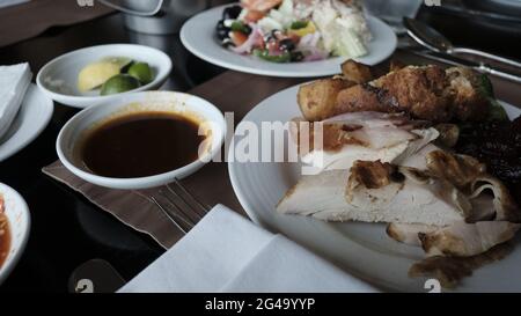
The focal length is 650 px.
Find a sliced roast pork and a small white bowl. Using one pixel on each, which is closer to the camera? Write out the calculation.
Sliced roast pork: pixel (374, 197), depth ≈ 44.6 cm
Small white bowl: pixel (133, 107), depth ≈ 57.0 cm
Comparison: 44.6 < 57.0
Closer to the camera: sliced roast pork
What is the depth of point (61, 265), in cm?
44.4
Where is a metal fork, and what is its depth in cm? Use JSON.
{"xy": [180, 205], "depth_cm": 47.9}
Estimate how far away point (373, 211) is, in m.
0.457
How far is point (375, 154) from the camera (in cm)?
47.4
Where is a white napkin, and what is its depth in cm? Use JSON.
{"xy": [240, 263], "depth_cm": 39.6}
